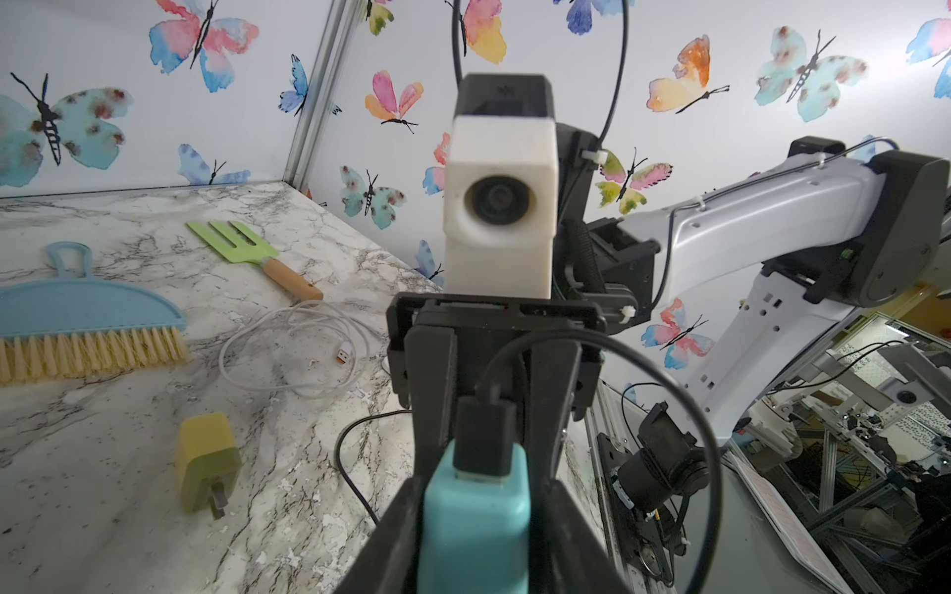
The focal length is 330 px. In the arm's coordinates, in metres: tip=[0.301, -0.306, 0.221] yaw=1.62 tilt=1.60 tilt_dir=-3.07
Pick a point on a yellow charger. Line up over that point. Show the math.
Yellow charger: pixel (205, 457)
Spot straight below the gripper: below the picture
Gap right in the picture ≈ -0.112 m
Gap up in the picture ≈ 0.092 m
Picture right, in the arm's axes = (cos(yaw), sin(yaw)) = (cos(1.62), sin(1.62)) = (-0.049, 0.999)
Picture up, in the arm's axes = (-sin(yaw), cos(yaw)) = (-0.999, -0.049)
Move = gap right × picture right + gap up × picture up = -0.112 × (-0.049, 0.999) + 0.092 × (-0.999, -0.049) = (-0.086, -0.116) m
Target = tip + move = (0.301, -0.306) + (-0.086, -0.116) = (0.215, -0.422) m
Length of the move = √((-0.086)² + (-0.116)²) = 0.144 m
Lined up before moving (within 0.02 m)? 0.144 ≥ 0.02, so no
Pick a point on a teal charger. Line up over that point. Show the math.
Teal charger: pixel (476, 519)
Spot straight below the gripper: below the picture
Gap right in the picture ≈ -0.009 m
Gap up in the picture ≈ -0.020 m (as if seen from straight overhead; perspective puts the point's pixel above the landing spot)
Picture right, in the arm's axes = (cos(yaw), sin(yaw)) = (cos(1.62), sin(1.62)) = (-0.049, 0.999)
Picture up, in the arm's axes = (-sin(yaw), cos(yaw)) = (-0.999, -0.049)
Move = gap right × picture right + gap up × picture up = -0.009 × (-0.049, 0.999) + (-0.020) × (-0.999, -0.049) = (0.020, -0.008) m
Target = tip + move = (0.301, -0.306) + (0.020, -0.008) = (0.321, -0.314) m
Length of the move = √(0.020² + (-0.008)²) = 0.022 m
Lined up before moving (within 0.02 m)? 0.022 ≥ 0.02, so no
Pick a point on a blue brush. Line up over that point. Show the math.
Blue brush: pixel (88, 319)
Spot straight below the gripper: below the picture
Gap right in the picture ≈ -0.262 m
Gap up in the picture ≈ 0.178 m
Picture right, in the arm's axes = (cos(yaw), sin(yaw)) = (cos(1.62), sin(1.62)) = (-0.049, 0.999)
Picture up, in the arm's axes = (-sin(yaw), cos(yaw)) = (-0.999, -0.049)
Move = gap right × picture right + gap up × picture up = -0.262 × (-0.049, 0.999) + 0.178 × (-0.999, -0.049) = (-0.165, -0.270) m
Target = tip + move = (0.301, -0.306) + (-0.165, -0.270) = (0.136, -0.576) m
Length of the move = √((-0.165)² + (-0.270)²) = 0.316 m
Lined up before moving (within 0.02 m)? 0.316 ≥ 0.02, so no
